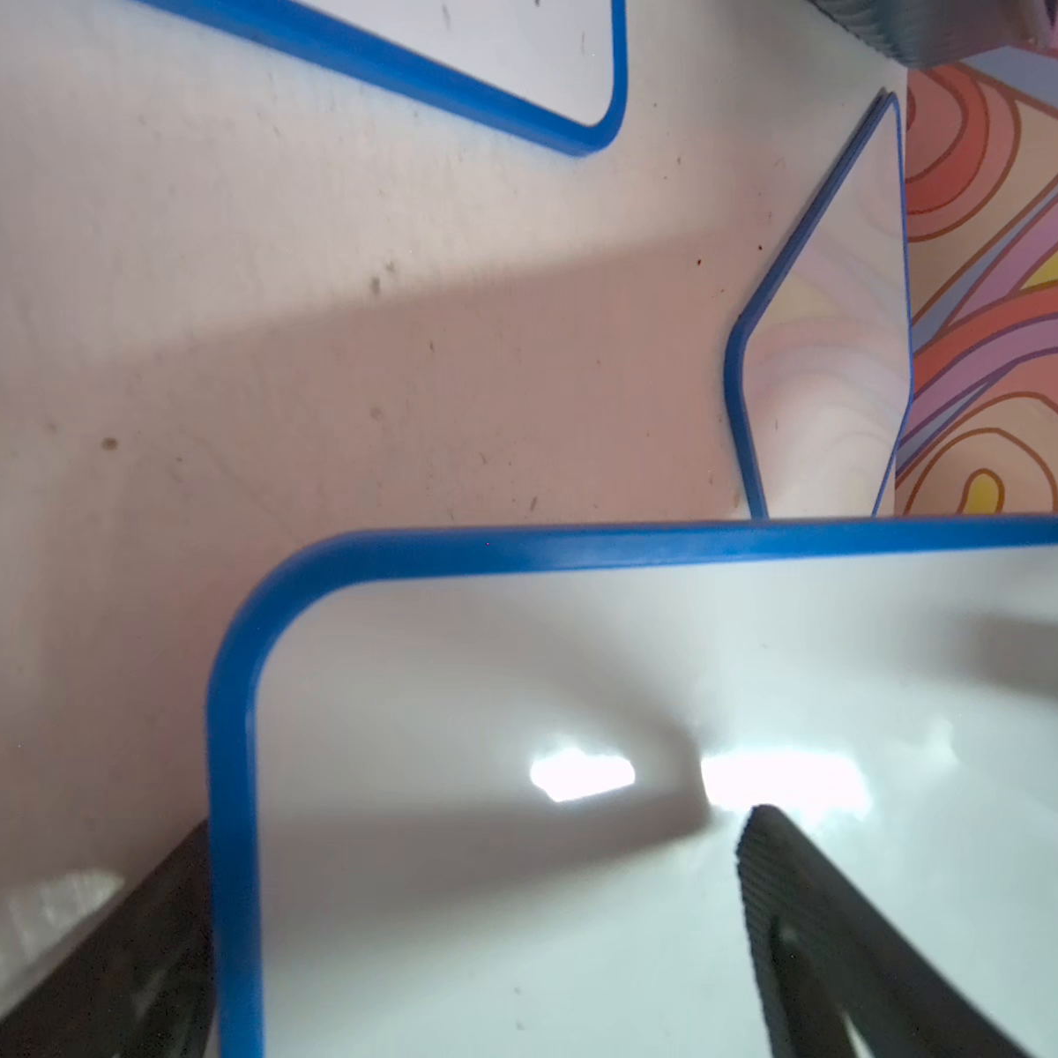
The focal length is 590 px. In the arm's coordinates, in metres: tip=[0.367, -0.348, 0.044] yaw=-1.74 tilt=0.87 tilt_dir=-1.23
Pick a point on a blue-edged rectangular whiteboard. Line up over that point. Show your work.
Blue-edged rectangular whiteboard: at (523, 63)
Going straight down, the gripper lands at: (465, 854)
Error right in the picture ≈ 0.042 m
Error up in the picture ≈ 0.140 m
Picture right, in the arm's axes = (cos(yaw), sin(yaw)) = (cos(-1.74), sin(-1.74)) = (-0.168, -0.986)
Picture up, in the arm's axes = (-sin(yaw), cos(yaw)) = (0.986, -0.168)
Move = error right · picture right + error up · picture up = 0.042 · (-0.168, -0.986) + 0.140 · (0.986, -0.168) = (0.131, -0.065) m
New position = tip + move = (0.367, -0.348) + (0.131, -0.065) = (0.498, -0.413) m
Length of the move = √(0.131² + (-0.065)²) = 0.146 m
Lined up to begin with (within 0.02 m)? 0.146 ≥ 0.02, so no
